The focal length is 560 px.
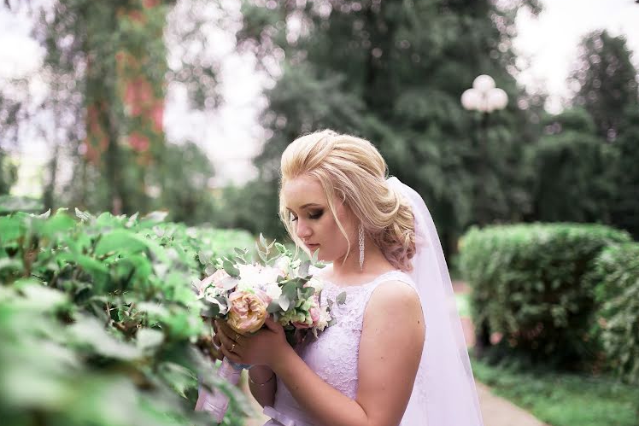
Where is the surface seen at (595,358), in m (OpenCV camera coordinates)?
(3.85, 2.03, 7.93)

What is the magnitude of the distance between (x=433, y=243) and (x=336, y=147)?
763 mm

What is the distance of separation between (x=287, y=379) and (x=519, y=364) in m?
7.07

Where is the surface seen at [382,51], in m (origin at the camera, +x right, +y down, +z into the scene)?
(2.18, -5.63, 19.77)

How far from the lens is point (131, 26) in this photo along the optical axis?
7.67 m

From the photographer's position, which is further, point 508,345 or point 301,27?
point 301,27

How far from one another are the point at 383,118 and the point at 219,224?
6.86 m

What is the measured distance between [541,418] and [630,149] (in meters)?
4.50

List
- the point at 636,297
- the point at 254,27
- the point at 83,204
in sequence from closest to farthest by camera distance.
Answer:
1. the point at 636,297
2. the point at 83,204
3. the point at 254,27

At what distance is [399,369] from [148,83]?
7.40 metres

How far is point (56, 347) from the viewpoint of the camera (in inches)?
24.4

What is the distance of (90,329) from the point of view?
29.3 inches

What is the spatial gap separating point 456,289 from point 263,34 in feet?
35.6

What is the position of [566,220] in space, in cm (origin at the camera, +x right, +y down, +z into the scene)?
(1006, 33, 2323)

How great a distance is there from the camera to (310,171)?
2.14 m

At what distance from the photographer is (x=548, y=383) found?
24.1 feet

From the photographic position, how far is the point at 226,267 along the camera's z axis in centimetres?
172

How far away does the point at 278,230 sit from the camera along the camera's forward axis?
1890 cm

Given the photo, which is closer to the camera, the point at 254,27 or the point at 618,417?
the point at 618,417

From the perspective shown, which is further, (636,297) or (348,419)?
(636,297)

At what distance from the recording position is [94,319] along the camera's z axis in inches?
33.7

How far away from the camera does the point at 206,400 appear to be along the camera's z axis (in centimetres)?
183

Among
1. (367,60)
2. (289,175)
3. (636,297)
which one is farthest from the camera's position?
(367,60)
